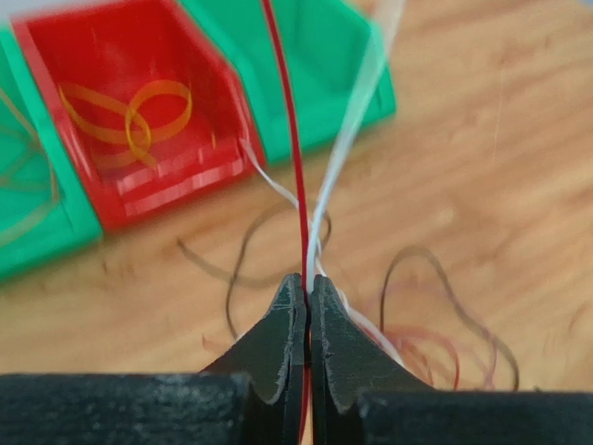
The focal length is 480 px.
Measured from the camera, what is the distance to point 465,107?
440 millimetres

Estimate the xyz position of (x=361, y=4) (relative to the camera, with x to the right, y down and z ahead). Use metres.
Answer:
(0.074, -0.246, 0.542)

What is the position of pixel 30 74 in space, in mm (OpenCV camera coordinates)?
(-179, -100, 329)

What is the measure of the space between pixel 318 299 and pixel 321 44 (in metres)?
0.365

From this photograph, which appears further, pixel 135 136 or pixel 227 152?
pixel 135 136

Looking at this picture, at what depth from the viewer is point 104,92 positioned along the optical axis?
430 mm

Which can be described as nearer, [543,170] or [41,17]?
[41,17]

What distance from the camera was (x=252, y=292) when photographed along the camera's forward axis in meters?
0.321

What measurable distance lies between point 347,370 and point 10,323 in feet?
0.975

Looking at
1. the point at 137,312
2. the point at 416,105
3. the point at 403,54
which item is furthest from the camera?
the point at 403,54

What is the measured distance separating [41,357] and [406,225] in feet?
0.846

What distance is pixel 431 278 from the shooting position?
330mm

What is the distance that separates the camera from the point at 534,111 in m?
0.439

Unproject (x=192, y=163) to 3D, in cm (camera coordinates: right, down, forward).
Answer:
(-7.1, -4.1, 33.3)

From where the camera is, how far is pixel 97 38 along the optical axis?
39.7 centimetres

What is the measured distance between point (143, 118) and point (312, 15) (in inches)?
6.85

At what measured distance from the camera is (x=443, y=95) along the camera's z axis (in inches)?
17.70

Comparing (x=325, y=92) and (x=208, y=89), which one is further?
(x=325, y=92)

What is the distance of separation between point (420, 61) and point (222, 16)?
0.650ft

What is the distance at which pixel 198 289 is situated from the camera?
32.2cm

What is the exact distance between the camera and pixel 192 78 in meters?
0.401

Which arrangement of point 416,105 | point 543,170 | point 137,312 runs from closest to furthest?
point 137,312 < point 543,170 < point 416,105

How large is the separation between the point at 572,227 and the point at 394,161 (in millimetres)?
146
